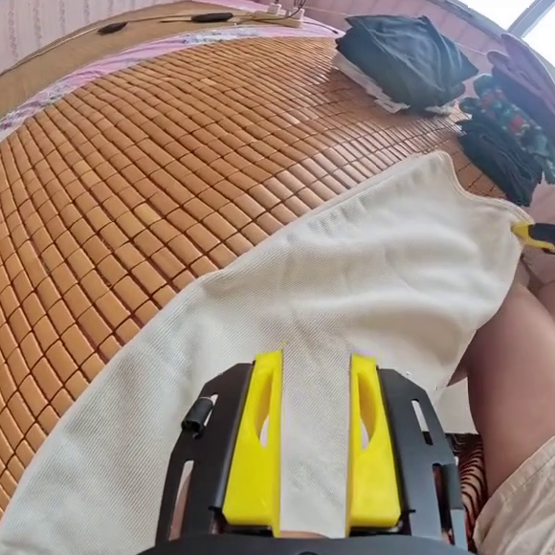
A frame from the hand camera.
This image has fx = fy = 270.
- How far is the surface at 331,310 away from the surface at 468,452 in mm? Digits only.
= 302
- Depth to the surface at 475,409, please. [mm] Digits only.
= 300
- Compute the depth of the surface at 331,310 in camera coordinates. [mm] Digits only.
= 260
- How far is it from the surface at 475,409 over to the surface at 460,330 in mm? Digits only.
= 160
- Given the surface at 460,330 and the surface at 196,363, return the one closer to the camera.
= surface at 196,363
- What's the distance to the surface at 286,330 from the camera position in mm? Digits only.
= 248
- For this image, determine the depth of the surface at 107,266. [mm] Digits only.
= 277
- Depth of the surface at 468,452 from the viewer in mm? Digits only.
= 264
